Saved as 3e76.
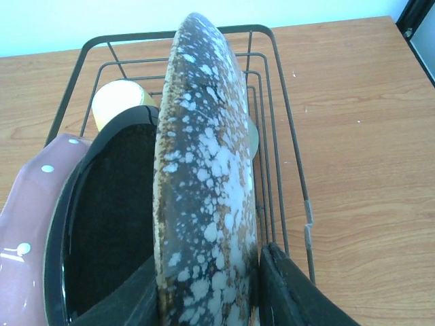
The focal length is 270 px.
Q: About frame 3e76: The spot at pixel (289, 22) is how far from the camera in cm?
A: 51.6
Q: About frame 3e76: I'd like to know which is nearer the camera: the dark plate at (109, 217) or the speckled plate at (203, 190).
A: speckled plate
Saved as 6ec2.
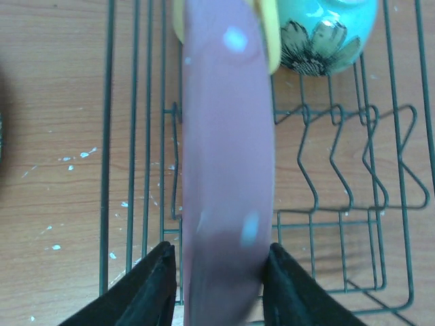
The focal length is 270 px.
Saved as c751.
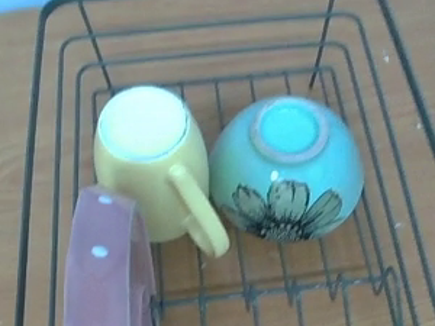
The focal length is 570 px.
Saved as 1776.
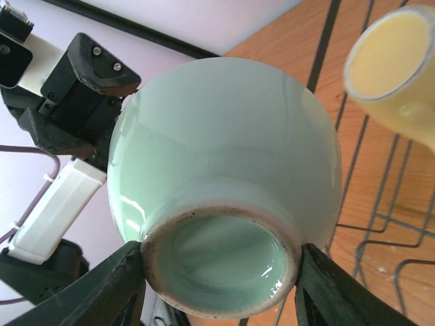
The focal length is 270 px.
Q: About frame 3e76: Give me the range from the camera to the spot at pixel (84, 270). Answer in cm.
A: 13.1
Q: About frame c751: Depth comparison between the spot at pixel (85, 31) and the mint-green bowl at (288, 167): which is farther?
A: spot at pixel (85, 31)
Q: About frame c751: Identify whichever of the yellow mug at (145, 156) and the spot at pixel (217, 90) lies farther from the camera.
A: spot at pixel (217, 90)
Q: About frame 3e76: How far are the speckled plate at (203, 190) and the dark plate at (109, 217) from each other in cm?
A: 10.5
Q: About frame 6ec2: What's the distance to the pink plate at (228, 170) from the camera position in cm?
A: 8.3
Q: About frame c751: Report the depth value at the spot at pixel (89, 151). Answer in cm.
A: 48.7
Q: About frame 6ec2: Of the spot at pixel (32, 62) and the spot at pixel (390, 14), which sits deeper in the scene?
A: spot at pixel (390, 14)
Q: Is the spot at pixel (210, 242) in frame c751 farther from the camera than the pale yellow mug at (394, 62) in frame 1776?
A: yes
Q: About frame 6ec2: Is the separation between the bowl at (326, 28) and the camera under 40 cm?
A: yes
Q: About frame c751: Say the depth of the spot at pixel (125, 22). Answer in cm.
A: 56.3
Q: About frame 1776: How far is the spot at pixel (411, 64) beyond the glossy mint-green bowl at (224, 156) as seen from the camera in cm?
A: 6.0
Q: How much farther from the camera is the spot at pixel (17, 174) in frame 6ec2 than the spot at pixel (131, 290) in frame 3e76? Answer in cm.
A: 17.2
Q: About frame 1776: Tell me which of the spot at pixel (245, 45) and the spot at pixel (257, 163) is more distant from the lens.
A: spot at pixel (245, 45)
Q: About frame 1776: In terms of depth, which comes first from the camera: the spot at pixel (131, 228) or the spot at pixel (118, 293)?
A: spot at pixel (118, 293)
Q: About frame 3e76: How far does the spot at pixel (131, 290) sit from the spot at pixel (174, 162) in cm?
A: 3.2
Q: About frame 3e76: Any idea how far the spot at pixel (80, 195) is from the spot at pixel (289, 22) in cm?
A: 52.2
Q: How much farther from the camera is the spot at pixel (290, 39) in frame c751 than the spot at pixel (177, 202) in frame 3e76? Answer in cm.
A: 48.4
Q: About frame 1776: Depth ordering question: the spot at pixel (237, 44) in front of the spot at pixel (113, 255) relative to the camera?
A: no
